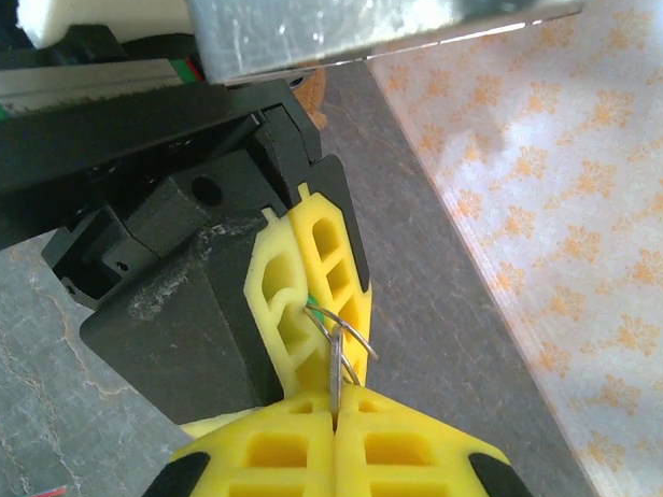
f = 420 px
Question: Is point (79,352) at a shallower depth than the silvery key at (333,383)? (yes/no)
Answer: no

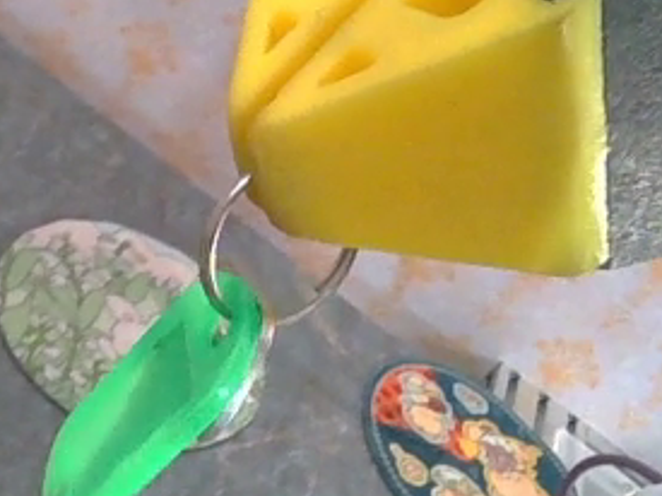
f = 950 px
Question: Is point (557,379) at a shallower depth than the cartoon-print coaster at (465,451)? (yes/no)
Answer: no

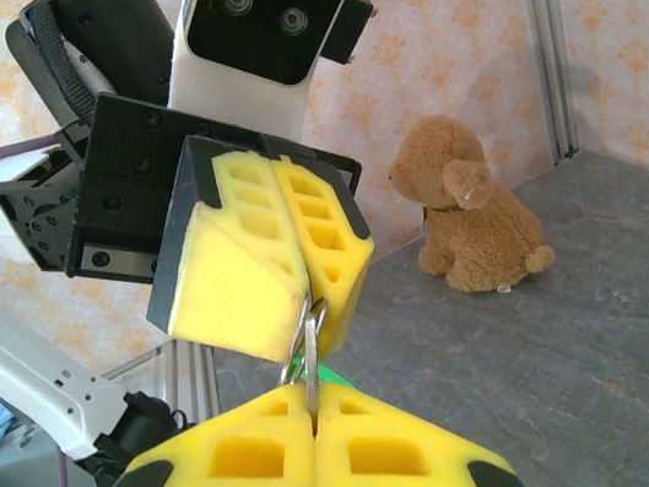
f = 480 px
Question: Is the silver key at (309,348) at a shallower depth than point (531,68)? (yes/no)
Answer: yes

